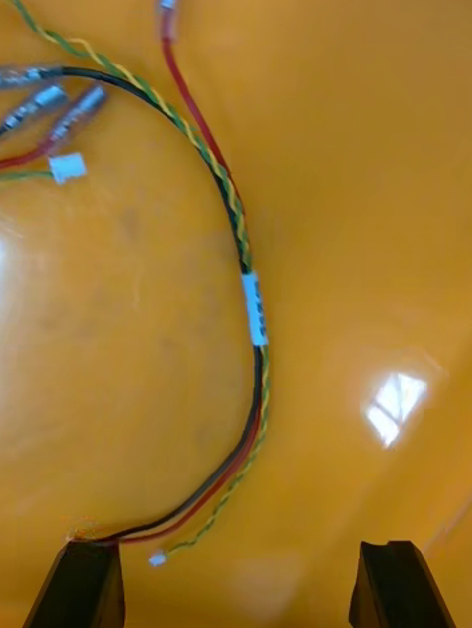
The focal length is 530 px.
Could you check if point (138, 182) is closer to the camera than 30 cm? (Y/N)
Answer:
Y.
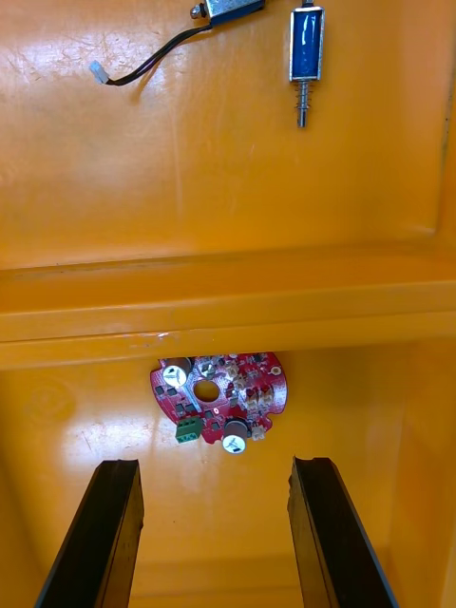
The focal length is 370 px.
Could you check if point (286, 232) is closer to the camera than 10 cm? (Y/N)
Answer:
N.
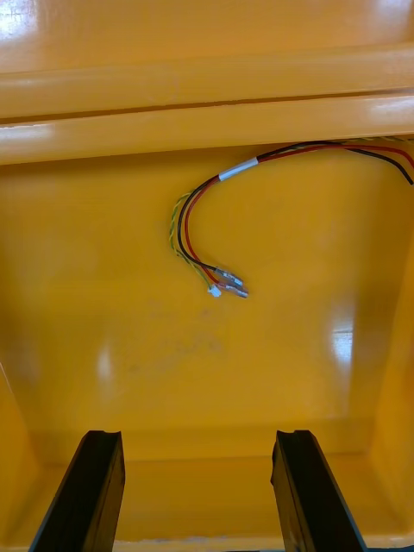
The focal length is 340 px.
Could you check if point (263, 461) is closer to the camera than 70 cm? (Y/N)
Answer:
Y.
